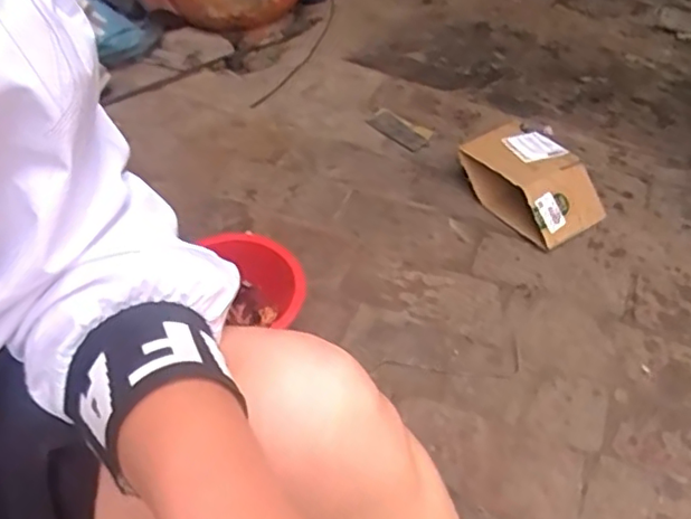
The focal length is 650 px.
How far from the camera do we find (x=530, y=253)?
41.34 inches

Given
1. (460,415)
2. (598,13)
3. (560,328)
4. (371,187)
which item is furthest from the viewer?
(598,13)

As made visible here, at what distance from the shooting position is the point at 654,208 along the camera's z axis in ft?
3.687

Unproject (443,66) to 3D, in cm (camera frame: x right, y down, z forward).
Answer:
(21.6, -42.7, 144.3)

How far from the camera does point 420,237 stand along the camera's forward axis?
3.501 feet

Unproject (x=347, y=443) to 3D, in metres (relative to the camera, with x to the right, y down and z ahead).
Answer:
(0.001, 0.091, 0.323)

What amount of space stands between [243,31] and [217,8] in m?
0.071

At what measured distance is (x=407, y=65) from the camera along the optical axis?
1452 mm

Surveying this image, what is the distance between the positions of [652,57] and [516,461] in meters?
1.024

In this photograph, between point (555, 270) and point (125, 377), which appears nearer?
point (125, 377)

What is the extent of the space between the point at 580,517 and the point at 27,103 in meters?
0.712

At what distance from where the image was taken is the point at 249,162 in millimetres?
1208

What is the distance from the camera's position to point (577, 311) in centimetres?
95.3

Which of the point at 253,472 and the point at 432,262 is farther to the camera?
the point at 432,262

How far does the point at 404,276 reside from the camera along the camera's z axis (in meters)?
1.009

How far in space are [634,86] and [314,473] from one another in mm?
1264

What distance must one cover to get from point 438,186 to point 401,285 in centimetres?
25.0

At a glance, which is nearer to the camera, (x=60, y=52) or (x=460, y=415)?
(x=60, y=52)

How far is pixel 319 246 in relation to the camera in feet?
3.419

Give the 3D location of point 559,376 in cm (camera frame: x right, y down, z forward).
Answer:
(28.6, 15.6, 87.0)

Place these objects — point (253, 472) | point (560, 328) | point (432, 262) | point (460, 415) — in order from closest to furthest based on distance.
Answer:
point (253, 472), point (460, 415), point (560, 328), point (432, 262)

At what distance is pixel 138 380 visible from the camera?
272 millimetres

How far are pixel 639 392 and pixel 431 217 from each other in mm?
424
